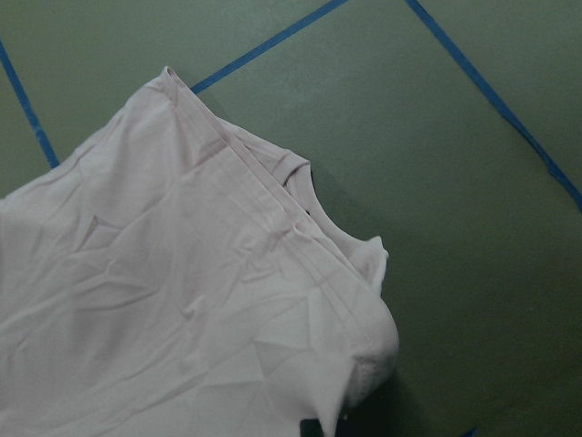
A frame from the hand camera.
**Is the spot at (55, 343) out past 60 centimeters from the camera?**
no

**In this picture, how far from the camera is the spot at (294, 211)? Report lengths in centimeters.**
roughly 35.0 centimeters

**Give the depth of the spot at (301, 410) relative to the camera. Report lengths in centimeters.**
roughly 29.1 centimeters

